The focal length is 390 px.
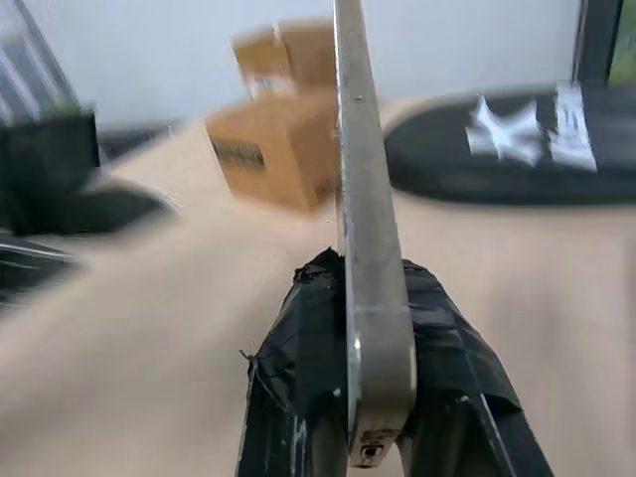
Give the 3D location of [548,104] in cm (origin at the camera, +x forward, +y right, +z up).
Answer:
(34.3, 20.6, 11.7)

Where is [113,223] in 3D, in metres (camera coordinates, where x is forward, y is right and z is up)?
(0.157, -0.081, 0.006)

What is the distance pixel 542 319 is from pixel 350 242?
0.21 m

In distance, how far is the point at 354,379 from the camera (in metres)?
0.06

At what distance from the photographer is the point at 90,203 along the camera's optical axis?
0.510ft

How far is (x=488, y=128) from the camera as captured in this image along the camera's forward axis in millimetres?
345

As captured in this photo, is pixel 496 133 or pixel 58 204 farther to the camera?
pixel 496 133

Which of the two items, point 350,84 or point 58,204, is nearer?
point 350,84

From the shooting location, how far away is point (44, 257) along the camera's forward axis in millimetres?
150

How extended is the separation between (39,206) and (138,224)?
0.04 m

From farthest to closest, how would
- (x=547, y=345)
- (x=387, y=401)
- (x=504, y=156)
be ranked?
(x=504, y=156) → (x=547, y=345) → (x=387, y=401)

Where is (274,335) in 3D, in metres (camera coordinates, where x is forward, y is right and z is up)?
(0.067, -0.007, -0.017)

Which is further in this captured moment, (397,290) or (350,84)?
(350,84)

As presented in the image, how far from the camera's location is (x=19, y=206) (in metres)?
0.15

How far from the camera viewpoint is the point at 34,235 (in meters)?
0.15

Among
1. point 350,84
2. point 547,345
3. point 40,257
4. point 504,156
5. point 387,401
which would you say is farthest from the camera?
point 504,156

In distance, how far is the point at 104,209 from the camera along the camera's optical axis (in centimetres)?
15.7

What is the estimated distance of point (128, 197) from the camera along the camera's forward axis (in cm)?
16.0

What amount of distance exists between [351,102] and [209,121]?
337 mm

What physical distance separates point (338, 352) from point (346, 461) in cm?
1.9

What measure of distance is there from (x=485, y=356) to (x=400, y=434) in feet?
0.06

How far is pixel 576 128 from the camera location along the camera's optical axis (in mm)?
305

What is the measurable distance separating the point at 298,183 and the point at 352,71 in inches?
9.52
